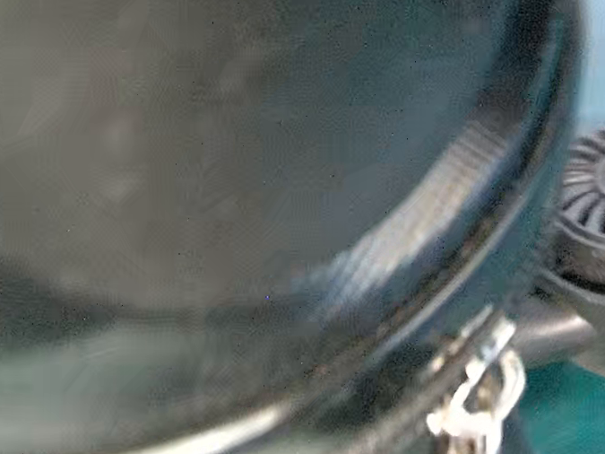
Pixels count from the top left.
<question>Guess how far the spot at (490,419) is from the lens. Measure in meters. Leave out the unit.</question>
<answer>0.090</answer>
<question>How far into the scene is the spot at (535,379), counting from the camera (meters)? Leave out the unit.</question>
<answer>0.179</answer>
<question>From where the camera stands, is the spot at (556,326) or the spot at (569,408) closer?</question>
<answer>spot at (556,326)</answer>
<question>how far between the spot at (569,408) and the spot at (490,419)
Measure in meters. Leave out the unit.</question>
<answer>0.100</answer>
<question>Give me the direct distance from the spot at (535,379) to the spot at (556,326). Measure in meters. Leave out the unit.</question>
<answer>0.047</answer>
